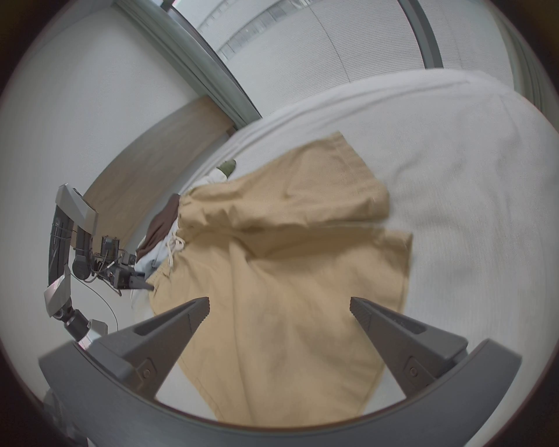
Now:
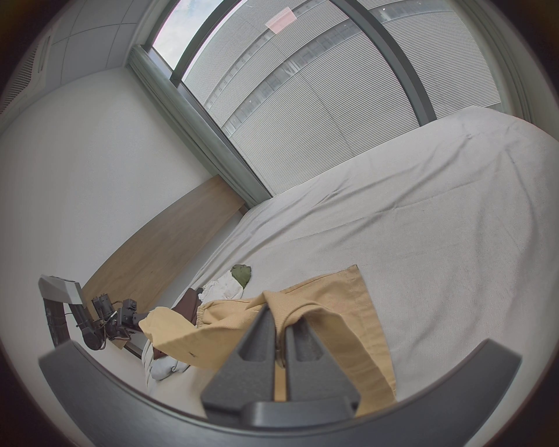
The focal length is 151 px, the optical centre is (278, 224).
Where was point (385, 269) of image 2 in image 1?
[367, 132]
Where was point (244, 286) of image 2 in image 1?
[228, 175]
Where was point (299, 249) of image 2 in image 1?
[286, 137]
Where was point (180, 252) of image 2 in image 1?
[166, 169]
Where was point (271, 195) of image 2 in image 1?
[261, 116]
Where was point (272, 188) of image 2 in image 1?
[263, 110]
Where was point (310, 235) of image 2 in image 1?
[298, 127]
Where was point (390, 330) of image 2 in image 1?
[372, 163]
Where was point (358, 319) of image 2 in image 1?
[339, 158]
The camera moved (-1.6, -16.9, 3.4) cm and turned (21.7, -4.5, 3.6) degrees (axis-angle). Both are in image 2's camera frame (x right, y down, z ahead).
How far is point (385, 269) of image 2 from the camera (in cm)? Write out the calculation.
Same point in image 1: (367, 132)
Lens distortion: too large to triangulate
Depth by eye ≈ 23.1 cm
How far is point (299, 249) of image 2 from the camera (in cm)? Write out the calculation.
Same point in image 1: (286, 137)
Lens distortion: too large to triangulate
Depth by eye ≈ 45.4 cm
